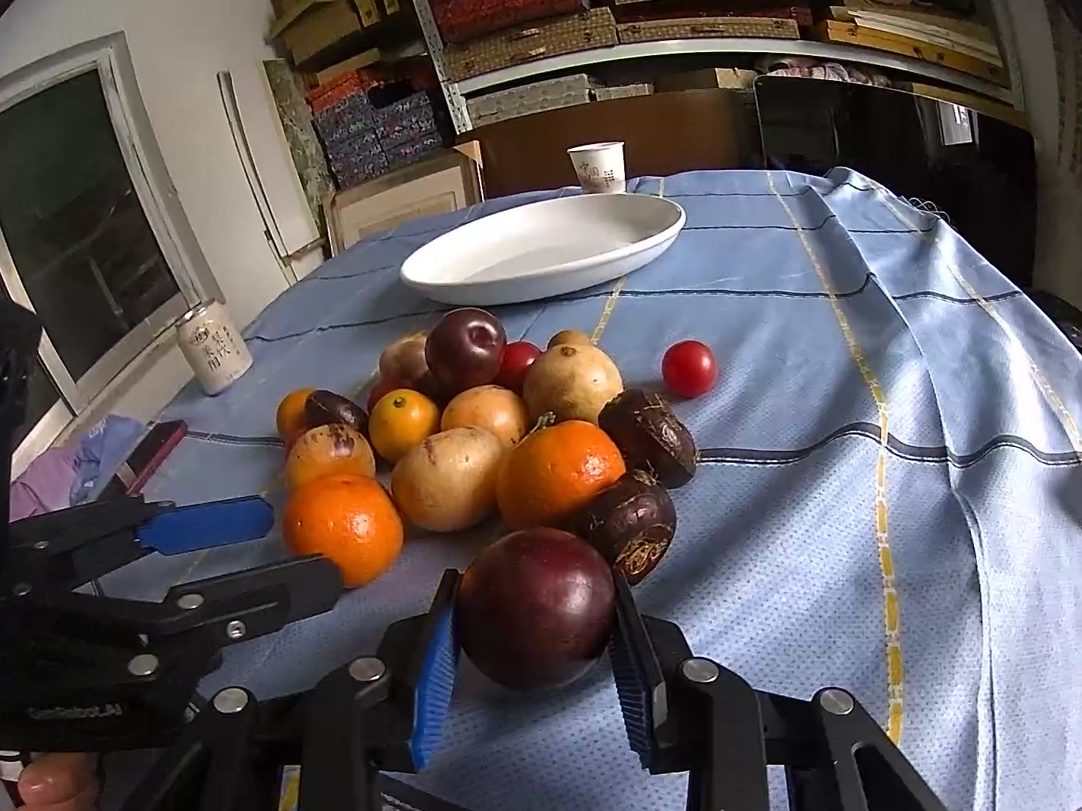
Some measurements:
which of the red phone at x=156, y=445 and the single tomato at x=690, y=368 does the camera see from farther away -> the red phone
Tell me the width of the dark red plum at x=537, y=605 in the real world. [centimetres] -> 3.7 centimetres
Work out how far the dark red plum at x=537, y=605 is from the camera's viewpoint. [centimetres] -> 9.5 centimetres
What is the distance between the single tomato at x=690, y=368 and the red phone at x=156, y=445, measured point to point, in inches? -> 18.3 inches
